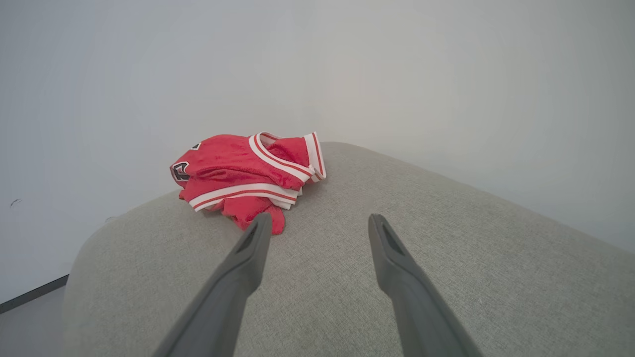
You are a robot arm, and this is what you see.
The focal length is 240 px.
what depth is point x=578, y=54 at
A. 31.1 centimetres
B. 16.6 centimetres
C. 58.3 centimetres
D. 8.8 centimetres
A
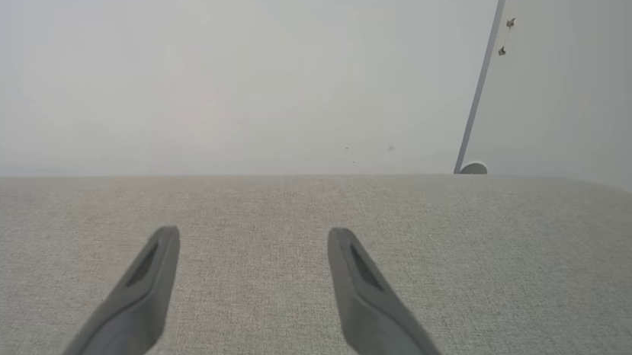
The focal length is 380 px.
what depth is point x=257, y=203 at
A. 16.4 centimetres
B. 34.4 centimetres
B
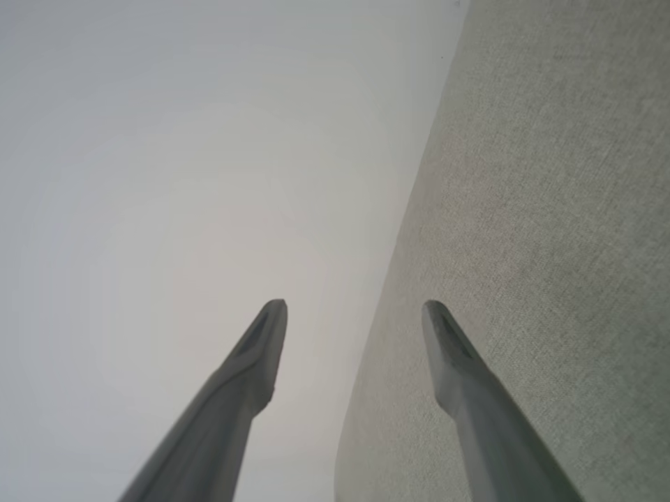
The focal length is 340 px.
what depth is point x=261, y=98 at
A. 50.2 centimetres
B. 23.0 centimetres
A
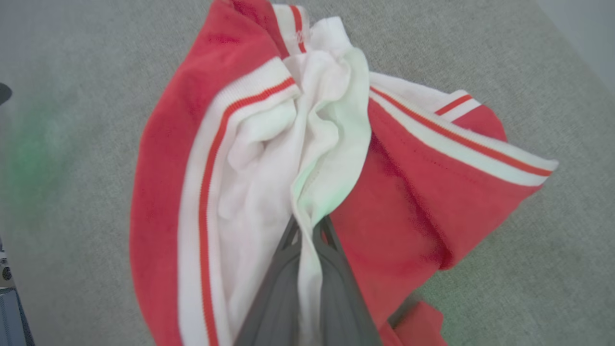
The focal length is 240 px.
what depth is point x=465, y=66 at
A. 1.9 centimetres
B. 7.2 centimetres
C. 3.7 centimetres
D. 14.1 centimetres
D
